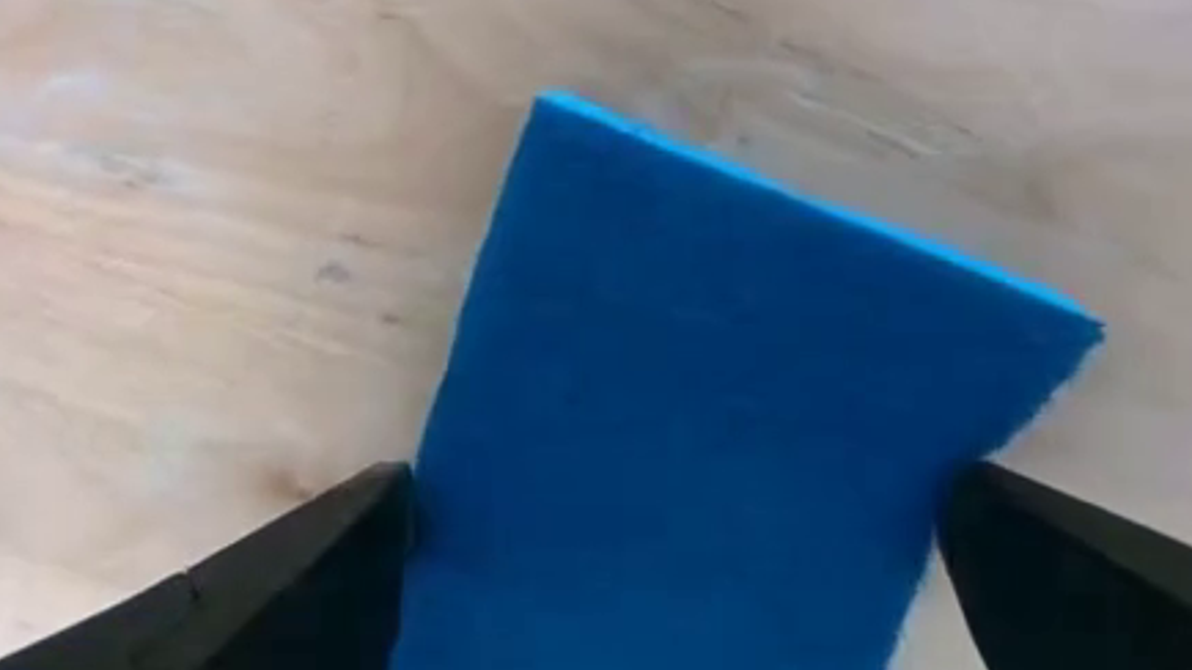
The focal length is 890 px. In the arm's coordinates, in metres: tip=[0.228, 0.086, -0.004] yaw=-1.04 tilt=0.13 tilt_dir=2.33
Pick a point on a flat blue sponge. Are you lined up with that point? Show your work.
Flat blue sponge: pixel (715, 503)
Spot straight below the gripper: (668, 491)
Error right in the image ≈ 0.005 m
Error up in the image ≈ -0.001 m
Image right, in the arm's axes = (cos(yaw), sin(yaw)) = (cos(-1.04), sin(-1.04)) = (0.506, -0.862)
Image up, in the arm's axes = (-sin(yaw), cos(yaw)) = (0.862, 0.506)
Move = error right × image right + error up × image up = 0.005 × (0.506, -0.862) + (-0.001) × (0.862, 0.506) = (0.002, -0.005) m
Goal = tip + move = (0.228, 0.086) + (0.002, -0.005) = (0.230, 0.081) m
Distance to move = √(0.002² + (-0.005)²) = 0.005 m
Lined up (within 0.02 m)? 0.005 < 0.02, so yes
